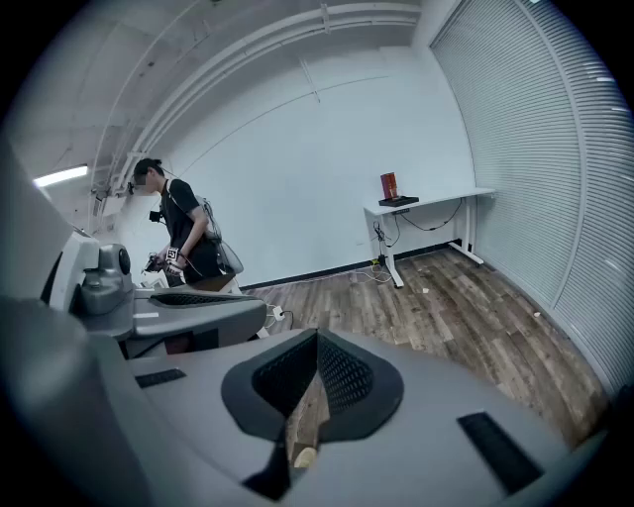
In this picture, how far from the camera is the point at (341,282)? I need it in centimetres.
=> Depth: 173.1 centimetres.
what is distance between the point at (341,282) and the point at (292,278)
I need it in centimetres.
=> approx 70.8 centimetres
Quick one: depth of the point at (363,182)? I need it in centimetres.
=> Depth: 145.8 centimetres.
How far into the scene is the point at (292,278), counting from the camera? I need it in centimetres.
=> Around 205.8 centimetres.
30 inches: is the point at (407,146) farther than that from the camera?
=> yes
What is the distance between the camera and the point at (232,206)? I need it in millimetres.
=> Somewhere near 1733 millimetres.
